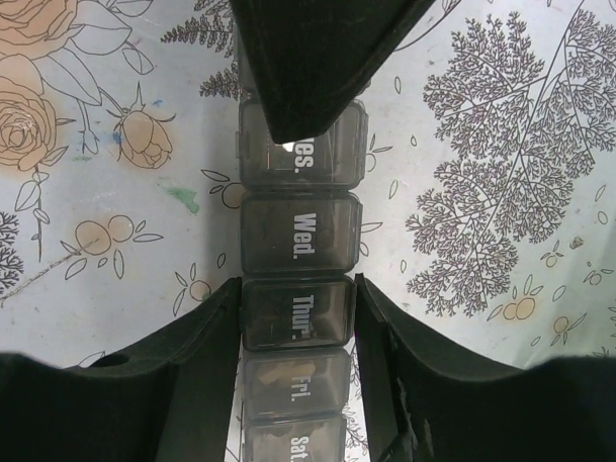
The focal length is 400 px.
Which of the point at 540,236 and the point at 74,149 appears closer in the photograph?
the point at 74,149

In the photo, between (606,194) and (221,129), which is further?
(606,194)

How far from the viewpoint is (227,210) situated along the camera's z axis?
0.144 m

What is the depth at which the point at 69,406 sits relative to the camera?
0.044m

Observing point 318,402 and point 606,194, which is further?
point 606,194

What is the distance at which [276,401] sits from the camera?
0.467 feet

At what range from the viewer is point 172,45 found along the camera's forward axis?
4.98 inches

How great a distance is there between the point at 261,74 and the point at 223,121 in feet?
0.205

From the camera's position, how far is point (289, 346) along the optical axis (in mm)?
138

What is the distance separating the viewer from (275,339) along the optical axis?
0.136 meters

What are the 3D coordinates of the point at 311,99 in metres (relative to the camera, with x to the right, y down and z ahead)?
(0.001, -0.027, 0.082)

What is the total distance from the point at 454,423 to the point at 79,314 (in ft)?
0.452

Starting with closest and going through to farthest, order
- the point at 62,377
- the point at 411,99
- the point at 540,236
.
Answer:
the point at 62,377
the point at 411,99
the point at 540,236

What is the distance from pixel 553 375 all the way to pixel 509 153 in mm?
144

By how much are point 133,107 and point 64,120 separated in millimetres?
22

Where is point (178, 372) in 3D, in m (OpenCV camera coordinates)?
(-0.023, 0.025, 0.070)

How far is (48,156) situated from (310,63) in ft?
0.328

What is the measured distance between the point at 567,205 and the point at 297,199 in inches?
4.92

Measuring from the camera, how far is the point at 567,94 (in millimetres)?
158

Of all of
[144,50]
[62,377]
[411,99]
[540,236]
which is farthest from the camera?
[540,236]

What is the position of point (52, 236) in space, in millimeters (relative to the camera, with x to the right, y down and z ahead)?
(-88, 2, 135)

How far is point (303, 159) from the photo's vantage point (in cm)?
12.2

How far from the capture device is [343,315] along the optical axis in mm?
139
